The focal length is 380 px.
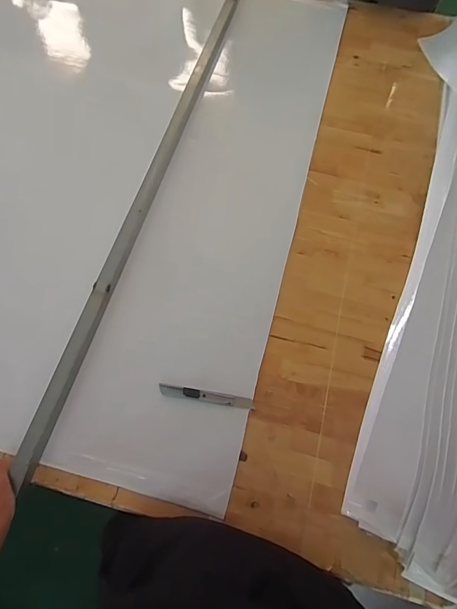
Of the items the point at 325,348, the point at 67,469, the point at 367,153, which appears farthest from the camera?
the point at 367,153

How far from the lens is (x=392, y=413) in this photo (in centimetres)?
63.7

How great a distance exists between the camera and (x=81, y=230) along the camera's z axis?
130.5 cm

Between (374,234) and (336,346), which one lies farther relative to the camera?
(374,234)

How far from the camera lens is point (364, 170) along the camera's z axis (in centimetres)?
92.0

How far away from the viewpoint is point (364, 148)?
0.946 meters

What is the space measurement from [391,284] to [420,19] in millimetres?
894

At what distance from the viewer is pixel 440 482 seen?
0.540 metres

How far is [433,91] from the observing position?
3.332 ft

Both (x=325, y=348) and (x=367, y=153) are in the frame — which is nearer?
(x=325, y=348)

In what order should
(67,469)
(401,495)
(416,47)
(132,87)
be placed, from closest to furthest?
(401,495) → (67,469) → (416,47) → (132,87)

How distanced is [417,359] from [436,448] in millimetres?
149

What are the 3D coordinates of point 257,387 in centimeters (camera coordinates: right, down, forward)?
(5.2, 15.1, 69.8)

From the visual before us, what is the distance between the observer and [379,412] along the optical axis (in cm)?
65.6

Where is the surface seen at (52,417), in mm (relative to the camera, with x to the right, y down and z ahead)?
(-300, 193, 649)

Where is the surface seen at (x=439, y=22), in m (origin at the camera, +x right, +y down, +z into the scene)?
(0.627, -0.837, 1.132)

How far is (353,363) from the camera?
0.725m

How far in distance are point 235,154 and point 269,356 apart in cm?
49.3

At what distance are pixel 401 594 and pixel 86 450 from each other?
0.550 metres

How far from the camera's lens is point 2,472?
59.9 cm

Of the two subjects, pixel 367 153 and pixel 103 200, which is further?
pixel 103 200

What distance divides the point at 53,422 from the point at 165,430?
0.634 feet

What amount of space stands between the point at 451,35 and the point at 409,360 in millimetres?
1005
